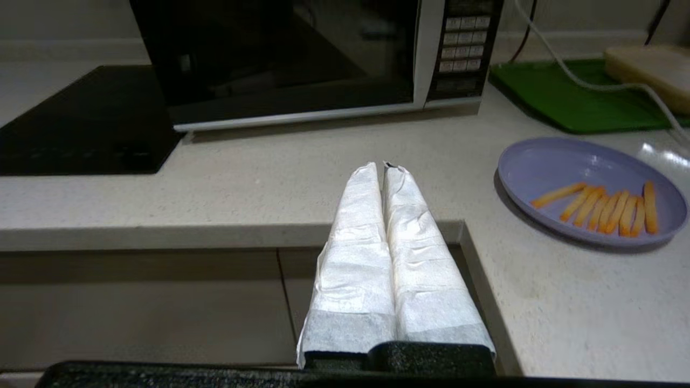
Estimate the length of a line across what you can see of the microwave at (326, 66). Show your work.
True size ≈ 47.7 cm
Edges: (153, 66), (488, 66)
Size in the image = 488 - 153 = 335 px
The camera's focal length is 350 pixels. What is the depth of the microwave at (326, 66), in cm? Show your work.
Depth = focal length · true size / size in the image = 350 · 47.7 / 335 = 49.8 cm
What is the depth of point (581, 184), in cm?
43.1
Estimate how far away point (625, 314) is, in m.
0.302
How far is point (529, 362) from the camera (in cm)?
27.3
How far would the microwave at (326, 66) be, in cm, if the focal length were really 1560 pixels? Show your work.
Depth = focal length · true size / size in the image = 1560 · 47.7 / 335 = 222.1 cm
